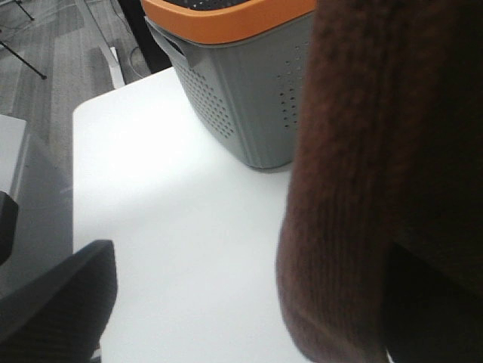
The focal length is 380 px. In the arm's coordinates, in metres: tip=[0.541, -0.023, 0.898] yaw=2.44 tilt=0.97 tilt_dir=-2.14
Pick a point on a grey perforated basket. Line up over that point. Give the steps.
Grey perforated basket: pixel (242, 85)
Spot straight below the gripper: (283, 350)
Offset right in the image ~ -0.009 m
Offset up in the image ~ 0.150 m
Image right, in the arm's axes = (cos(yaw), sin(yaw)) = (cos(2.44), sin(2.44)) = (-0.764, 0.645)
Image up, in the arm's axes = (-sin(yaw), cos(yaw)) = (-0.645, -0.764)
Move = offset right * image right + offset up * image up = -0.009 * (-0.764, 0.645) + 0.150 * (-0.645, -0.764) = (-0.090, -0.120) m
Goal = tip + move = (0.541, -0.023) + (-0.090, -0.120) = (0.451, -0.143) m
Length of the move = sqrt((-0.090)**2 + (-0.120)**2) = 0.150 m
Lined up before moving (within 0.02 m)? 0.150 >= 0.02, so no
